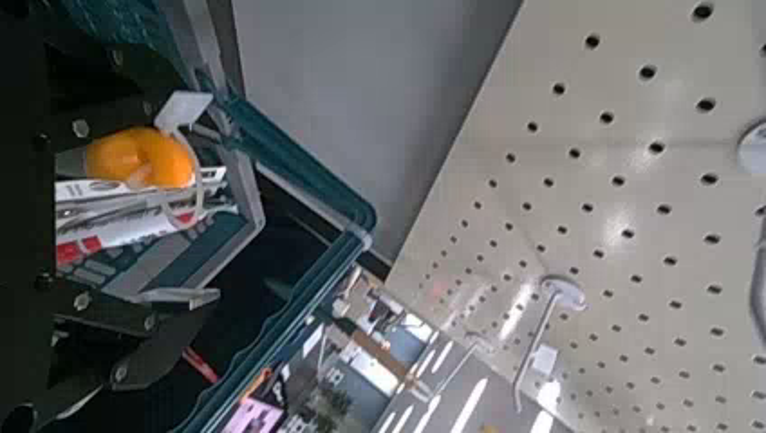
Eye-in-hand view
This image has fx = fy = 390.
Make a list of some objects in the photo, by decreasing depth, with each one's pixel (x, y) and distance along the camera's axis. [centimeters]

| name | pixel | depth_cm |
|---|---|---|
| metal pegboard hook | [564, 293] | 31.2 |
| beige pegboard | [598, 145] | 21.7 |
| teal plastic basket | [132, 22] | 21.6 |

